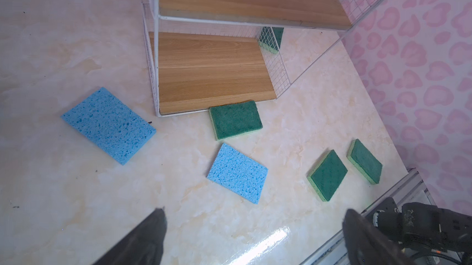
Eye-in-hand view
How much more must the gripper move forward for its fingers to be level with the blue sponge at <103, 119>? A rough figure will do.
The blue sponge at <103, 119>: 22 centimetres.
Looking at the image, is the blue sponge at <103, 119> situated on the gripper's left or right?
Going by the photo, left.
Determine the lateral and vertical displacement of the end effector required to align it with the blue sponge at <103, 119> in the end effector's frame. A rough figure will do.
Move 26 centimetres left and 7 centimetres down.
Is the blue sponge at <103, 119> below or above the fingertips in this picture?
The blue sponge at <103, 119> appears above the fingertips in the picture.
